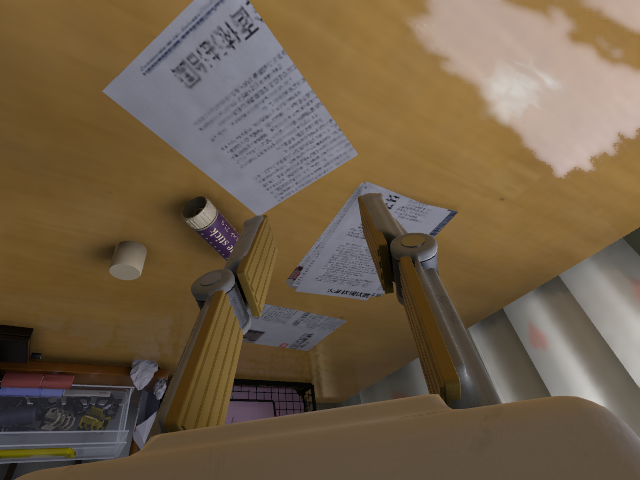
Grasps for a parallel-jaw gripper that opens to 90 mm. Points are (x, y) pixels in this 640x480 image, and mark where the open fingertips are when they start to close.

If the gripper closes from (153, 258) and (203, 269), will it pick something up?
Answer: No

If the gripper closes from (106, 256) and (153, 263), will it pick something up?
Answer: Yes

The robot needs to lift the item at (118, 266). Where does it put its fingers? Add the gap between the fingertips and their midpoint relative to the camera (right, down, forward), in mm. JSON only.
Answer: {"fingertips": [[100, 248], [157, 260]], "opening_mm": 47, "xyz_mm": [-173, 14, 307]}

